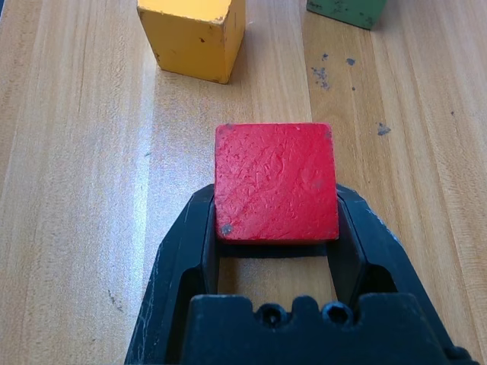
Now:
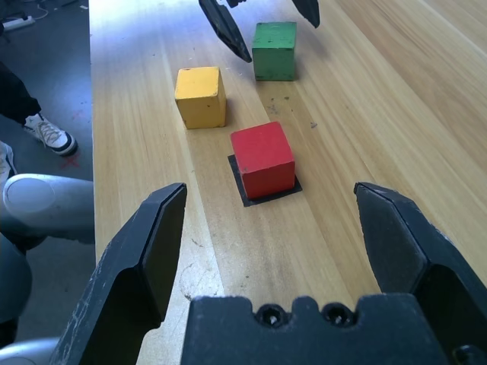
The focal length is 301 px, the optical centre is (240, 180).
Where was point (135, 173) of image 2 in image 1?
[48, 129]
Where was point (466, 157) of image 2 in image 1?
out of view
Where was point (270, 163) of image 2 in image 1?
[286, 218]
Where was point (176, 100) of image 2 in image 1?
[140, 11]
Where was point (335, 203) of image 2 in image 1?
hidden
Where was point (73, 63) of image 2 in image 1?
out of view
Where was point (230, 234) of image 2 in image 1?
hidden
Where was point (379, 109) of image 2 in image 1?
out of view
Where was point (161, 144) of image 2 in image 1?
[109, 86]
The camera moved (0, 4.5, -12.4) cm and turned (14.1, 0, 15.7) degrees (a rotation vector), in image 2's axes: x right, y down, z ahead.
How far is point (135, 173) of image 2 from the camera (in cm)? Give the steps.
Same point in image 1: (48, 129)
Lens distortion: small
With the camera's turn undone = (48, 129) rotated by (-14.1, 0, -15.7) degrees = (50, 257)
Disparity in x = 50 - 135 = -85 px
Pixels from centre = 50 - 240 = -190 px
Depth = (focal length * move right - pixels from centre * move ahead) / disparity = (301 * 0 - (-190) * (-12.4)) / (-85) = (0 - 2356) / (-85) = -2356 / (-85) = 27.7 cm
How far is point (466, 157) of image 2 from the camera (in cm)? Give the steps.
Same point in image 1: out of view, so can't triangulate
Depth ≈ 24.3 cm
